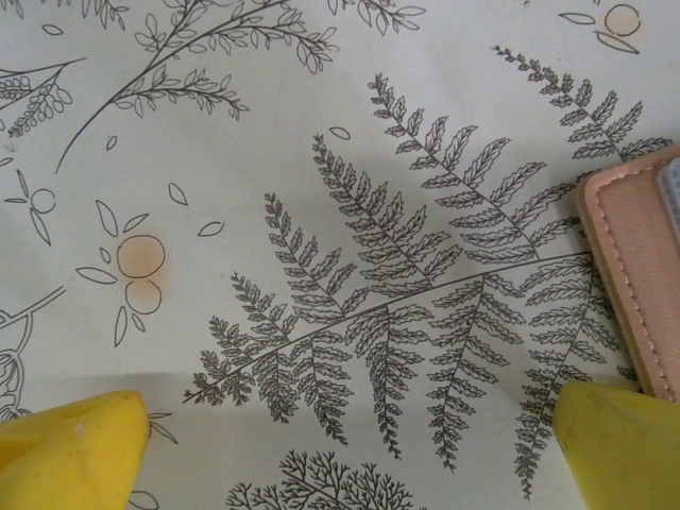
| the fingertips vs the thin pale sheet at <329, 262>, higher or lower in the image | lower |
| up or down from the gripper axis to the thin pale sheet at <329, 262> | up |
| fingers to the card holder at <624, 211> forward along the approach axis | 1.2 cm |
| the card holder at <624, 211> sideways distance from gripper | right: 5.7 cm |
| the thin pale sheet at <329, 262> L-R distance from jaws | left: 0.5 cm |
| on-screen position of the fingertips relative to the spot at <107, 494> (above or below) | above |
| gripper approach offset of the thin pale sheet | 1.9 cm |
